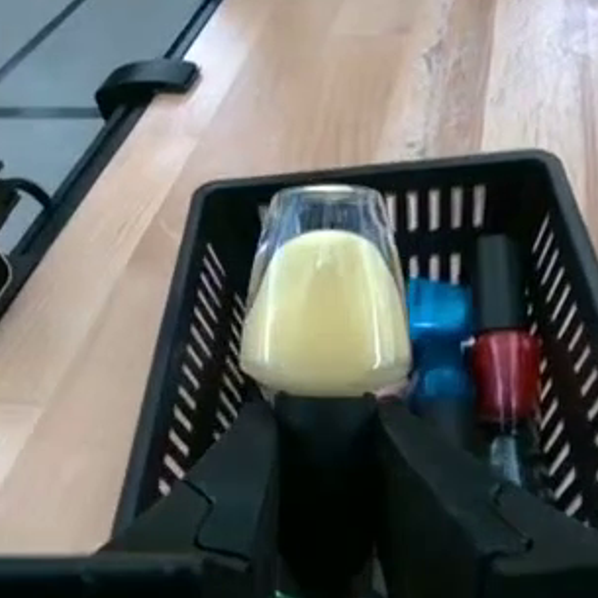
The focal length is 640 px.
Q: Grasp planning: width of the black cap at (498, 253)?
A: 1.4 centimeters
Q: How much is the width of the pale yellow bottle at (324, 346)?
A: 2.5 centimeters
Q: Straight-line distance, the pale yellow bottle at (324, 346) to the black cap at (498, 253)?
A) 24.3 centimeters
B) 11.9 centimeters
C) 5.9 centimeters
A: B
